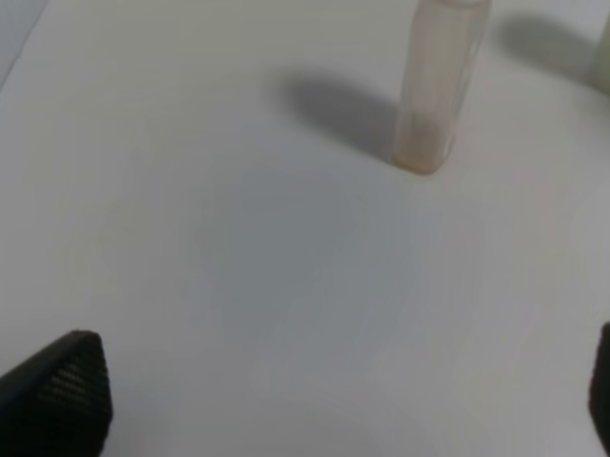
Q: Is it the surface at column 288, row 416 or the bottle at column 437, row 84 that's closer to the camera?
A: surface at column 288, row 416
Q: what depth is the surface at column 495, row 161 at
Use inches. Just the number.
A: 17
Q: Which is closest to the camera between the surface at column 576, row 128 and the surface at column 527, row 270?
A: surface at column 527, row 270
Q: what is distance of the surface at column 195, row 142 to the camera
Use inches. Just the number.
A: 18
